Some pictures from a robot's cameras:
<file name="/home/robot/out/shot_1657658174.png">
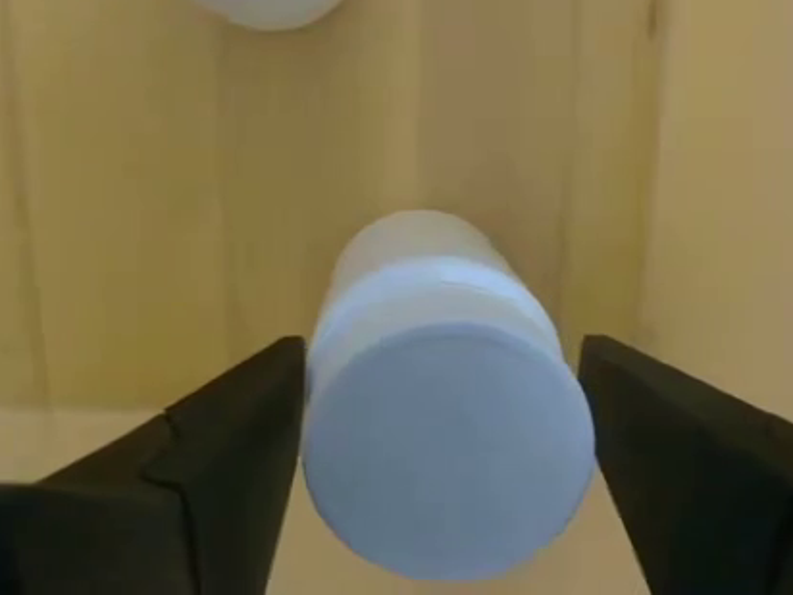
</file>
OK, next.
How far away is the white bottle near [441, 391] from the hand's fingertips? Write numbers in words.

four centimetres

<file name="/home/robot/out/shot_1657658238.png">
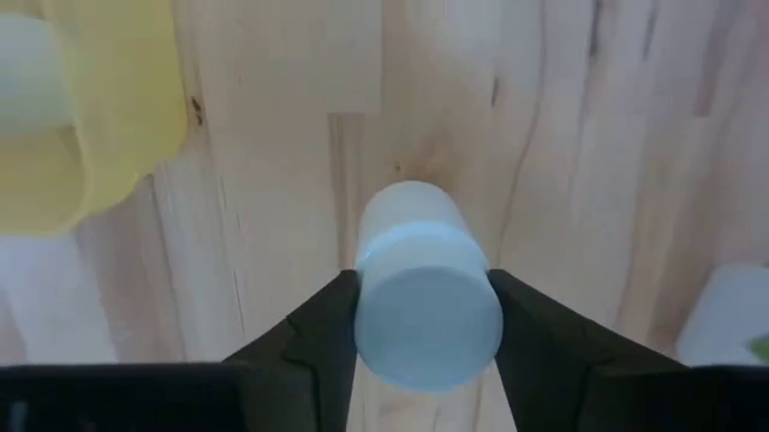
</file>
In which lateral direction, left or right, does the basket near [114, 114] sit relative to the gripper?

left

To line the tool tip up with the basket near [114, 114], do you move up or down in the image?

up

